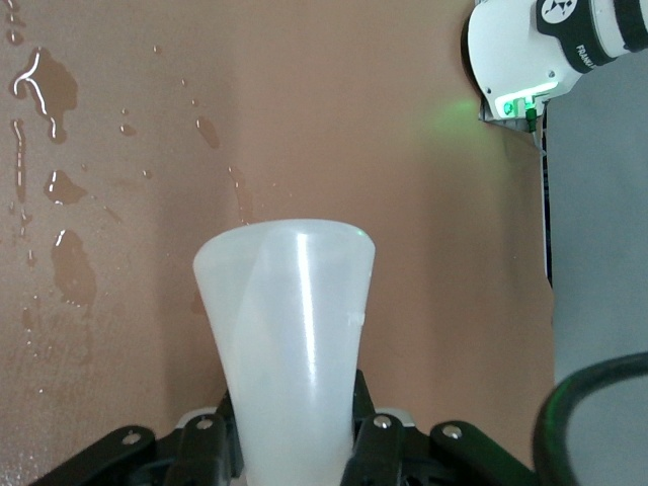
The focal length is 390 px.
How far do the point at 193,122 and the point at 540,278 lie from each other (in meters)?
0.622

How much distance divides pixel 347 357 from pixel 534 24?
514 mm

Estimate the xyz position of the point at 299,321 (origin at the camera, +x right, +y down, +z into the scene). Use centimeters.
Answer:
(-0.8, 2.3, 11.8)

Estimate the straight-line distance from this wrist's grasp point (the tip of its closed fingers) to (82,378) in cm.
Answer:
17.5

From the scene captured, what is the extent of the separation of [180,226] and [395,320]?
0.258 meters

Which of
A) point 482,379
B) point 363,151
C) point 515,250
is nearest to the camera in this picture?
point 363,151

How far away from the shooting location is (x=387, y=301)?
43.4cm

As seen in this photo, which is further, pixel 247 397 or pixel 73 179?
pixel 73 179

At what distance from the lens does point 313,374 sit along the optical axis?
0.118 meters

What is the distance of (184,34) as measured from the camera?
0.298 m

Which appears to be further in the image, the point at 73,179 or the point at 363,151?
the point at 363,151

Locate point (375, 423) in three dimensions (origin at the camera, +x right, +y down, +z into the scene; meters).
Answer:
(0.014, 0.053, 0.115)

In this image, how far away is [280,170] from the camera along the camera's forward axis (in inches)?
13.80

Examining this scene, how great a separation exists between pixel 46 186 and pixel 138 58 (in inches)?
4.36

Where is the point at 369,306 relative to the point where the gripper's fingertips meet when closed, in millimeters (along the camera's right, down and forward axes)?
(56, 6, 252)

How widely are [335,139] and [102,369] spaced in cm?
28.0

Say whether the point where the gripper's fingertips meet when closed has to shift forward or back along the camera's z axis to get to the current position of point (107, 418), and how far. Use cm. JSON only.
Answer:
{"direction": "forward", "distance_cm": 9.8}

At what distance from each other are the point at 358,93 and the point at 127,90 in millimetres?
229

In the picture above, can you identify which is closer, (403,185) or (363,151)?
(363,151)

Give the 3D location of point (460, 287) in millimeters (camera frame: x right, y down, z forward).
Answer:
(178, 57, 522)

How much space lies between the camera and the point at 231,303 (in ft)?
0.395

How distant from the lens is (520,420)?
626 millimetres

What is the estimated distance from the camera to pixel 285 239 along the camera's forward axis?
0.394 ft

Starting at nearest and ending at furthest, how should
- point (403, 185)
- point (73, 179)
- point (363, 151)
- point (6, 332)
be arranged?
1. point (6, 332)
2. point (73, 179)
3. point (363, 151)
4. point (403, 185)

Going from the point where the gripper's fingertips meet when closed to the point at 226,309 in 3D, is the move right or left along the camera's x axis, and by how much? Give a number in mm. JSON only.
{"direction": "left", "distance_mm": 20}

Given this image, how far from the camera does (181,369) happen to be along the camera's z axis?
0.962 ft

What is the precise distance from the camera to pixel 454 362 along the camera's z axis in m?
0.512
